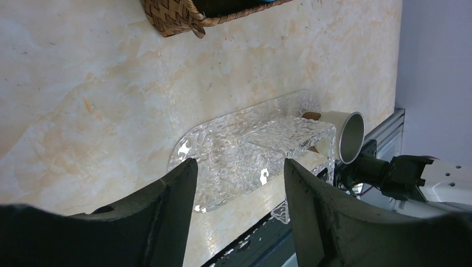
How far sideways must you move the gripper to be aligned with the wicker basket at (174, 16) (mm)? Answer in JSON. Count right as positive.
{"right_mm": -52}
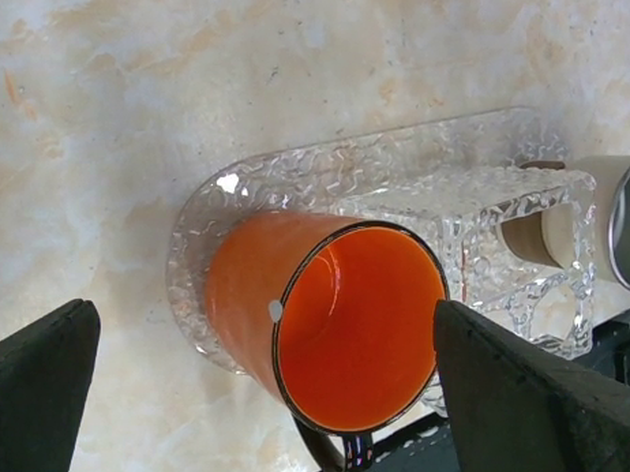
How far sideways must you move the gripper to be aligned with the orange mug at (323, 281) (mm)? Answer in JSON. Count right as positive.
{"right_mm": 33}
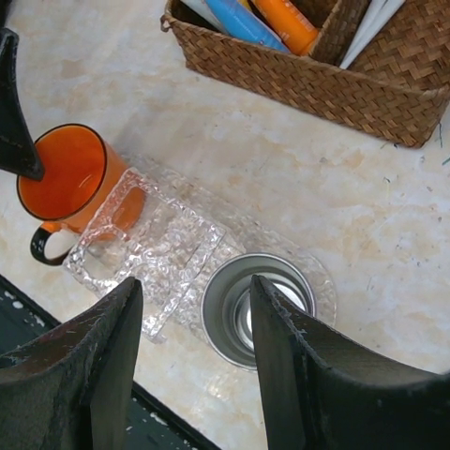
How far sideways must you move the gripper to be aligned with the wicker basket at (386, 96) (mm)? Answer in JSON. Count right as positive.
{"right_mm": 144}
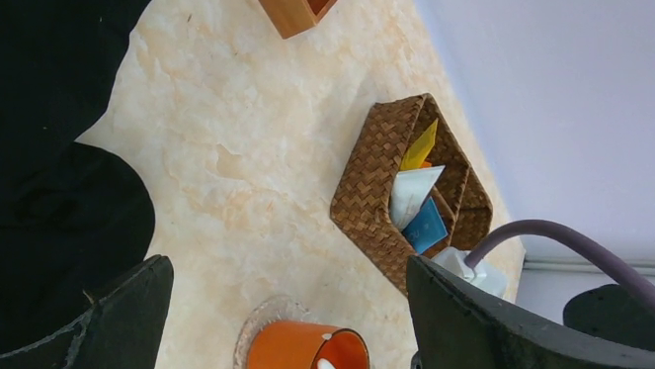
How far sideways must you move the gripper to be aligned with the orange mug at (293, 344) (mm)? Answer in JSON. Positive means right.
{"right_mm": 6}
